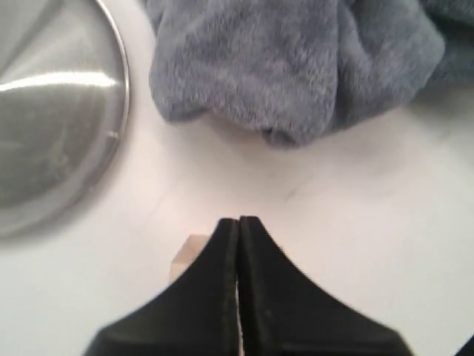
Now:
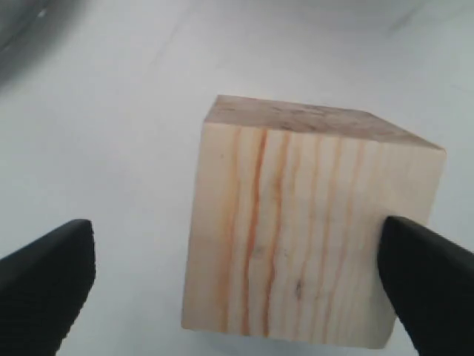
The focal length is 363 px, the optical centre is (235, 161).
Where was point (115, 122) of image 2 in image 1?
[128, 252]
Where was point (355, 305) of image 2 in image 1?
out of view
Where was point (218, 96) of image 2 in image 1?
[190, 237]
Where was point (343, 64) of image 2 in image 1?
[266, 217]
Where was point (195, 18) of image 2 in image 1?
[179, 191]
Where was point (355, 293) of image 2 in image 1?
out of view
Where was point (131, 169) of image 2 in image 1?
[135, 283]
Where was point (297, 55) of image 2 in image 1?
[238, 212]
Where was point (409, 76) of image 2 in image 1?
[306, 224]
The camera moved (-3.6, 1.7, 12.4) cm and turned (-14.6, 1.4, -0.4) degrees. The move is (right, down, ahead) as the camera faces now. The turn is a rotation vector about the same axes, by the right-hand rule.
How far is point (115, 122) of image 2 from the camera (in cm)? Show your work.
In image 1: (128, 252)
Lens distortion: small
With the camera's turn undone = (128, 252) rotated by (14.6, -1.4, 0.4) degrees = (121, 157)
Disparity in y = 157 - 122 = 35 px
Pixels from centre = 157 - 161 = -4 px
Depth = (focal length * move down - pixels from centre * move ahead) / disparity = (363 * 1.7 - (-4) * 12.4) / 35 = (617.1 - (-49.6)) / 35 = 666.7 / 35 = 19.0 cm
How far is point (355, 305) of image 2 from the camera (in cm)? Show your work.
In image 1: out of view, so can't triangulate
Depth: about 13.1 cm
